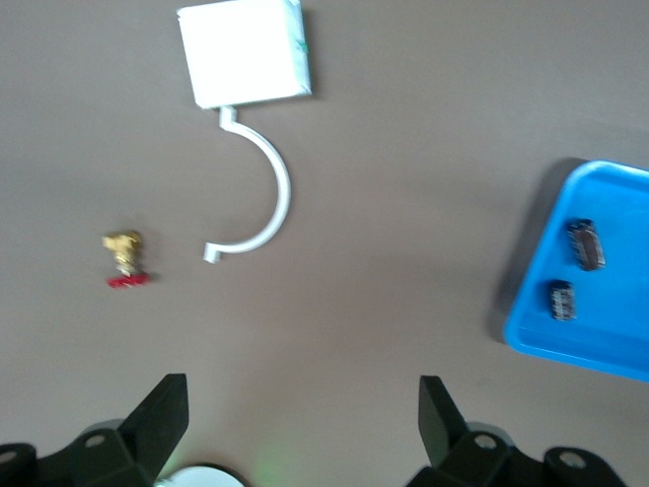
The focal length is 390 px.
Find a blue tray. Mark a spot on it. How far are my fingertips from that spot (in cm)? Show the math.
Where the fingertips would meet: pixel (303, 396), depth: about 16.4 cm
Blue tray: pixel (606, 337), depth: about 54.7 cm
Forward = object depth - fingertip depth = 54.7 - 16.4 = 38.3 cm
Right of the fingertips: about 40.2 cm
Down from the fingertips: about 6.4 cm
Total distance = sqrt(forward^2 + right^2 + down^2) = sqrt(38.3^2 + 40.2^2 + 6.4^2) = 55.9 cm
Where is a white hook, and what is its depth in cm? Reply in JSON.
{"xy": [228, 122], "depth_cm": 46.6}
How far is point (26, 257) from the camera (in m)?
0.557
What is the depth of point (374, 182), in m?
0.500
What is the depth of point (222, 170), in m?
0.505
